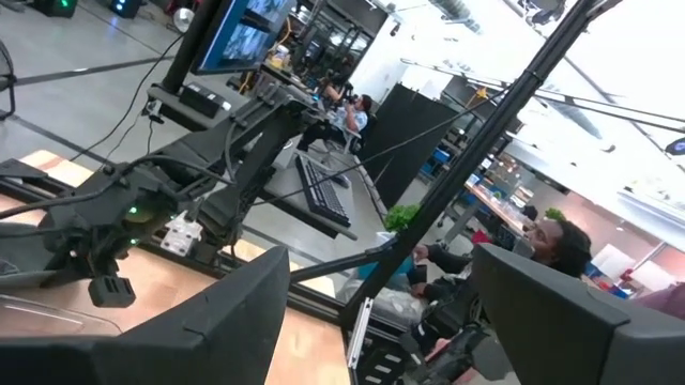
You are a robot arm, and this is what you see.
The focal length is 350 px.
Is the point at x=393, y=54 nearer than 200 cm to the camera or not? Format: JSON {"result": false}
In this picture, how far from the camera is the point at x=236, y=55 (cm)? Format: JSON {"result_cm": 117.3}
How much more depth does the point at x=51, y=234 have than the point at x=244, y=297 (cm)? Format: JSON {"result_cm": 32.2}
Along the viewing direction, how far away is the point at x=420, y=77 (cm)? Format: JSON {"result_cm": 503.2}
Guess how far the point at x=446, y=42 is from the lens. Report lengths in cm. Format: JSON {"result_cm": 480.3}
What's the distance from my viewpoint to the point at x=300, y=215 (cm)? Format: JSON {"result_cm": 113.7}
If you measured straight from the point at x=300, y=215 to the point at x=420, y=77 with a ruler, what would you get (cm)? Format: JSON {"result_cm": 446.1}
